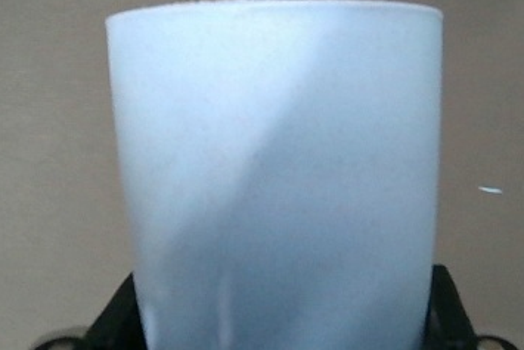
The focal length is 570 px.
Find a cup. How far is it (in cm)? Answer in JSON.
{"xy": [278, 121], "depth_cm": 10.7}
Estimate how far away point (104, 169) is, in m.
0.39
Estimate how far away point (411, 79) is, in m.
0.12
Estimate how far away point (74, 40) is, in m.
0.36
